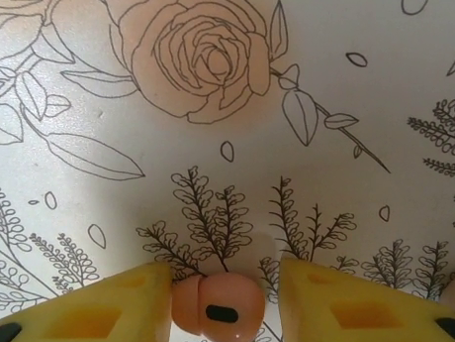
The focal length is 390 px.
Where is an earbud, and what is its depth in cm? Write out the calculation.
Location: (221, 308)
Opposite edges: (187, 278), (253, 338)
Apparent size = √((253 - 187)² + (338 - 278)²) = 89 px
True size ≈ 2.0 cm
Distance from the camera = focal length × true size / apparent size = 390 × 2.0 / 89 = 8.8 cm
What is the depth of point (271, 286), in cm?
9.4
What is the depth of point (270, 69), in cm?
7.1
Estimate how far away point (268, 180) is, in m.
0.081
